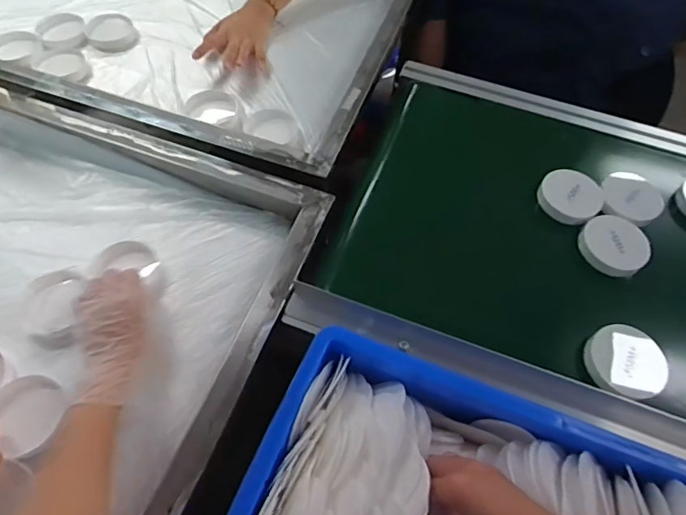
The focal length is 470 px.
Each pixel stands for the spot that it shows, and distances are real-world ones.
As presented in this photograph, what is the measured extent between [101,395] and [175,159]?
0.326m

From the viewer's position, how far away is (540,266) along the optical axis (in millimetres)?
897

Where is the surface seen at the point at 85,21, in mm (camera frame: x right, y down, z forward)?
(-449, -413, 812)

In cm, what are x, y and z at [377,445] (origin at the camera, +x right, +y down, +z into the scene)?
(3.1, 16.6, 42.8)

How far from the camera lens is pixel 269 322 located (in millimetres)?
519

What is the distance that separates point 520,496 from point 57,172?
0.675 m

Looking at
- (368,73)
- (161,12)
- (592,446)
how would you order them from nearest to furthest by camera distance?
(592,446), (368,73), (161,12)

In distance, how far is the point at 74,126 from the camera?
2.172 feet

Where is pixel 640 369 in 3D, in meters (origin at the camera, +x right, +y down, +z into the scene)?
(0.306, 0.114, 0.486)

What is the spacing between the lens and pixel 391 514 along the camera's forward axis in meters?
0.389

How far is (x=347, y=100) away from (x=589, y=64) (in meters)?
0.437

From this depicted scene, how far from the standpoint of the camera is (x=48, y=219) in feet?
2.038

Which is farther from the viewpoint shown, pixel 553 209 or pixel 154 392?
pixel 553 209

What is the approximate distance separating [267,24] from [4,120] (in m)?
0.438

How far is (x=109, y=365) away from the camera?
0.464 m

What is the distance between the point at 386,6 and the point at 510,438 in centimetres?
80.2

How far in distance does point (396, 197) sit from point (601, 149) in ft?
1.437

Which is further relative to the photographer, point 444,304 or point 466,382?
point 444,304

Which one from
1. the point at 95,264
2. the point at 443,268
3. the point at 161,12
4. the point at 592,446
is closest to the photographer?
the point at 592,446

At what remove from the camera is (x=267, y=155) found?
0.629m

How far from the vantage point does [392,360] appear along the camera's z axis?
48.5cm

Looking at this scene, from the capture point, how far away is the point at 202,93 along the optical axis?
2.404 ft

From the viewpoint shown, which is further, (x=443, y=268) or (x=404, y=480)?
(x=443, y=268)
